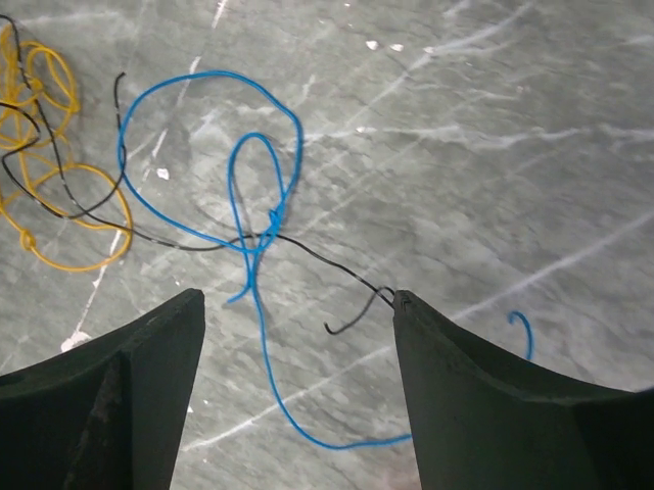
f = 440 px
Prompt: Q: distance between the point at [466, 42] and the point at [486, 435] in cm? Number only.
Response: 16.2

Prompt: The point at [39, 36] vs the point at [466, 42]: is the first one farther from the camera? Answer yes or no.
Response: Yes.

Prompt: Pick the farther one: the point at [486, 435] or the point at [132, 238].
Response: point at [132, 238]

